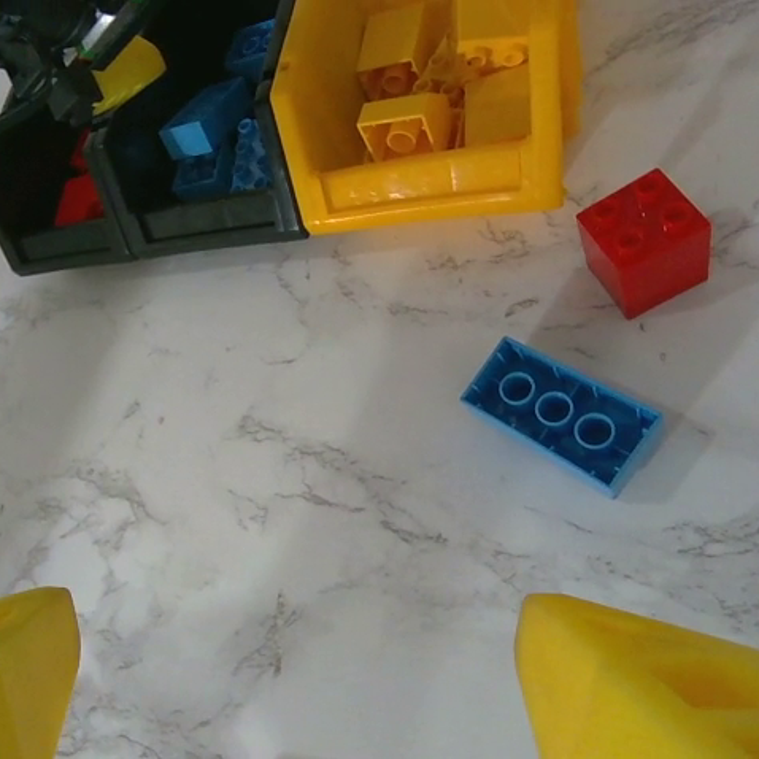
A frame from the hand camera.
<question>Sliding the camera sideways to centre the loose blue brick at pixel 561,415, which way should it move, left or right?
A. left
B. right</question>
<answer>B.</answer>
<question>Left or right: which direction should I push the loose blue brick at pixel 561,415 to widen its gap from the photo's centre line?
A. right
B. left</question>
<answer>A.</answer>
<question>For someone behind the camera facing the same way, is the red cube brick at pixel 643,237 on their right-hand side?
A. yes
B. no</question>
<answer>A.</answer>
